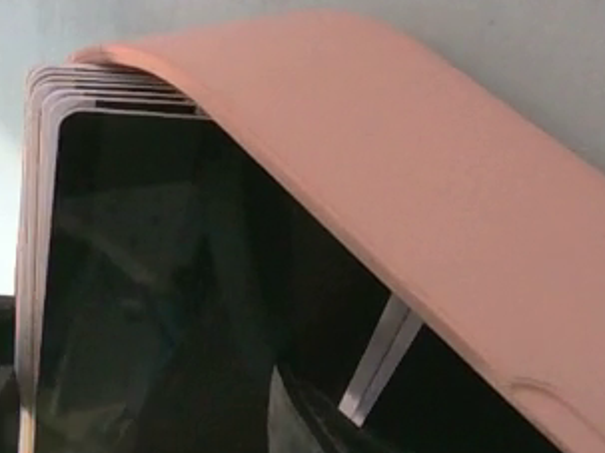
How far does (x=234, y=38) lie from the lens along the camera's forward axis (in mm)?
118

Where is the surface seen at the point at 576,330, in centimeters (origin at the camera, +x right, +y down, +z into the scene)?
(2.7, 1.1, 9.2)

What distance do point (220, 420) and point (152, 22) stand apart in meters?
0.080

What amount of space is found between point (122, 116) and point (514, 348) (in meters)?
0.056

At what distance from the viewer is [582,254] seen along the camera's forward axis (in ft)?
0.329

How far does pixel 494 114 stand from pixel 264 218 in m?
0.033

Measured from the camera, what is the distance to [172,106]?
0.115 m

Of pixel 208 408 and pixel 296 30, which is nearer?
pixel 296 30

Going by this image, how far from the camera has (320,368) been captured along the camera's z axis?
14.3 cm

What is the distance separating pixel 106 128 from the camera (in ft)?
0.367

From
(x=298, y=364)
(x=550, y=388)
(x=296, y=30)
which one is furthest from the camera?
(x=298, y=364)

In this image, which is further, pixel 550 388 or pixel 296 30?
pixel 296 30

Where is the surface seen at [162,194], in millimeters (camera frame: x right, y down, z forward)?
(-20, -4, 120)

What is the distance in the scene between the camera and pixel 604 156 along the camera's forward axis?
0.113 meters

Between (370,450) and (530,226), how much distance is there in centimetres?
3.3

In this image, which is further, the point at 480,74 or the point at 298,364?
the point at 298,364

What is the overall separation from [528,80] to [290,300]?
0.151 ft

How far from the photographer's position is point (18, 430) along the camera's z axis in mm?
143

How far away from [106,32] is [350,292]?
8.7 cm

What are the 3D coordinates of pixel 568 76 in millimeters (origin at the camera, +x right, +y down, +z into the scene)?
(32, -18, 114)

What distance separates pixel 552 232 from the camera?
0.334ft

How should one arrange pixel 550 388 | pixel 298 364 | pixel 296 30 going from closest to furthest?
pixel 550 388
pixel 296 30
pixel 298 364

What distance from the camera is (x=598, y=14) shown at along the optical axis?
109 mm
